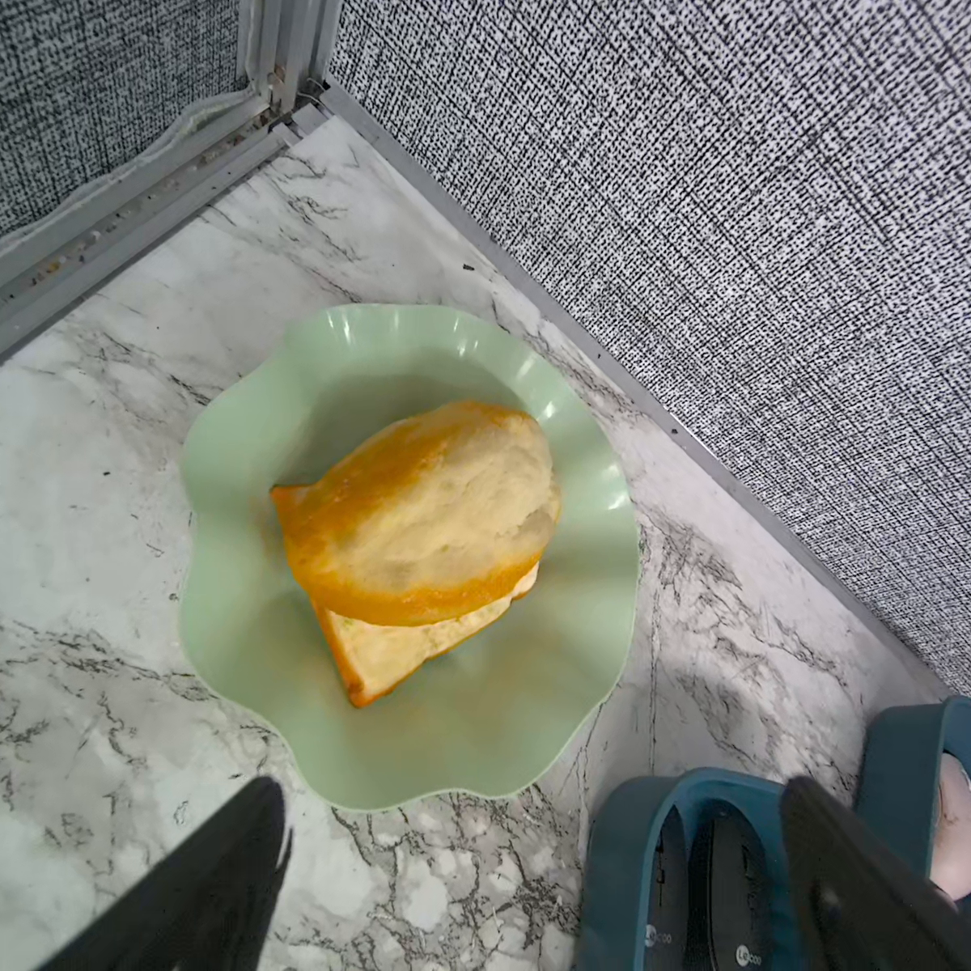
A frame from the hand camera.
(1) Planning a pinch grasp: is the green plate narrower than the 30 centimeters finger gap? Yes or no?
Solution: Yes
